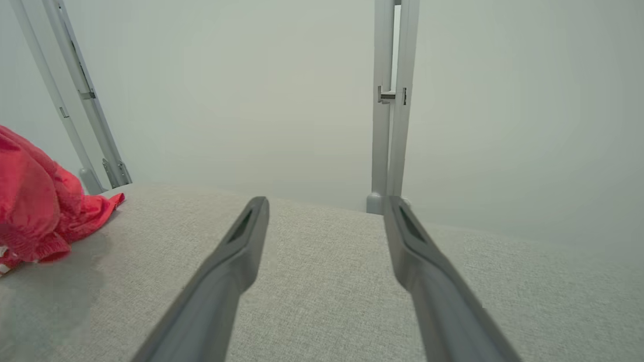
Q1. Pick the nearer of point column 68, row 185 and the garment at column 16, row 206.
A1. Closer: the garment at column 16, row 206

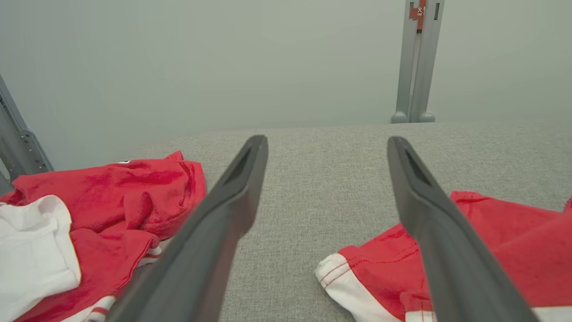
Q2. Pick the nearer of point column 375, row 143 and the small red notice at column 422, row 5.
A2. Closer: point column 375, row 143

